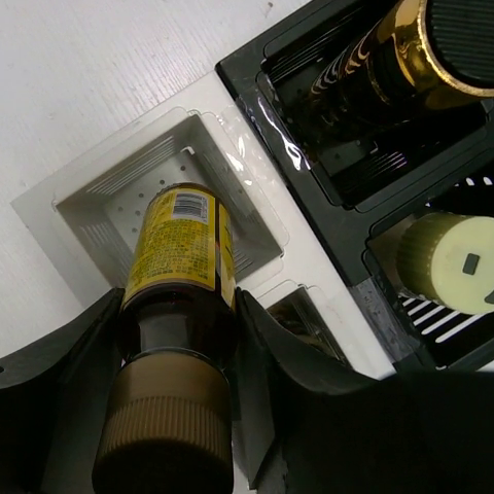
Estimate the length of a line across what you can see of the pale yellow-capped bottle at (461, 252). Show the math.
Physical size ≈ 4.5 cm
Edges: (457, 311), (465, 215)
Size in pixels = √((465 - 457)² + (311 - 215)²) = 96 px
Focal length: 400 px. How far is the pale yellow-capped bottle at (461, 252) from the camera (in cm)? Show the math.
Depth = focal length × physical size / size in pixels = 400 × 4.5 / 96 = 18.8 cm
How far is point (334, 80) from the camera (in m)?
0.180
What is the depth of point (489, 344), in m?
0.192
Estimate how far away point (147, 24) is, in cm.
28.9
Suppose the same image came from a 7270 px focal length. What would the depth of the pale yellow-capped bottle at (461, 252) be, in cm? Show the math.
Depth = focal length × physical size / size in pixels = 7270 × 4.5 / 96 = 340.8 cm
